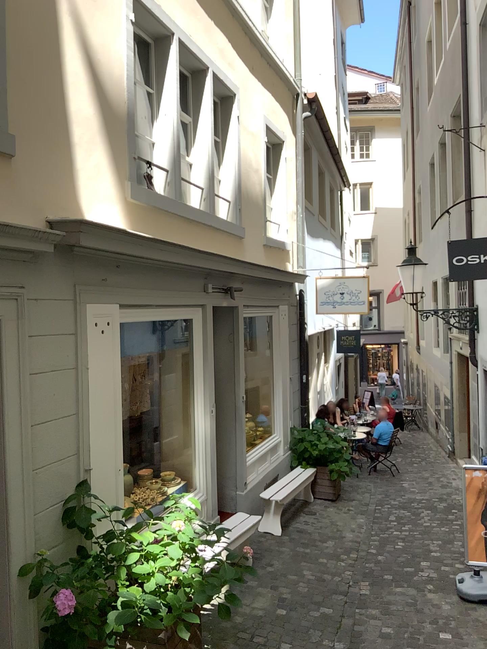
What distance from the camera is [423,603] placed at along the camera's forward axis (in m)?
4.59

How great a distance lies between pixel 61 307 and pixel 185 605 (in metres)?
1.96

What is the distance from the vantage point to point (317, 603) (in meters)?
4.59

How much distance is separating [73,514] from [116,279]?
1.70 m

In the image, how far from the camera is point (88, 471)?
148 inches

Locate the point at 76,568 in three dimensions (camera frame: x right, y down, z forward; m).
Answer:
(-1.01, 1.47, 3.23)

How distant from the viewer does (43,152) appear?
333cm

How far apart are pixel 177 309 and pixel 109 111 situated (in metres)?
1.74

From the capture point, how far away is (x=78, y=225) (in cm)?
341

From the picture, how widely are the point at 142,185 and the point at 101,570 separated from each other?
2898 mm

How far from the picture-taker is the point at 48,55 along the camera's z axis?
3.38 meters

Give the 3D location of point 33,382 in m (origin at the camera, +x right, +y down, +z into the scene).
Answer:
(-1.26, 0.36, 3.23)

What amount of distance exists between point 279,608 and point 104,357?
8.40 ft

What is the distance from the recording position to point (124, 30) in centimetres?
422

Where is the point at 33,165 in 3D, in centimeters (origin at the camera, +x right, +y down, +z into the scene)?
(-127, -95, 326)

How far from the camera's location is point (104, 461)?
394cm

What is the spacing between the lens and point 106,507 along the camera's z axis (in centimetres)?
361
